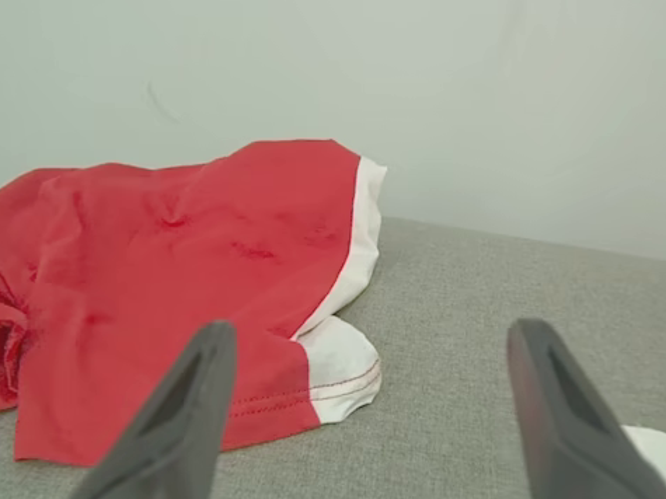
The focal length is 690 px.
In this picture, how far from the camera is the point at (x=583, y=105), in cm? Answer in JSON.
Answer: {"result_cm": 58.3}
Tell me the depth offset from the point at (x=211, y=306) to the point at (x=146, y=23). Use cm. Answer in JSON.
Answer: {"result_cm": 29.0}
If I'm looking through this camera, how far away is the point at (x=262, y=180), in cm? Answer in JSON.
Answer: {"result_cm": 40.7}
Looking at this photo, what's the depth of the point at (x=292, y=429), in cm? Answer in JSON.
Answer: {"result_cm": 26.6}
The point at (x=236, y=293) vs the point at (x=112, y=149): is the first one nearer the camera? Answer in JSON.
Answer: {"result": true}
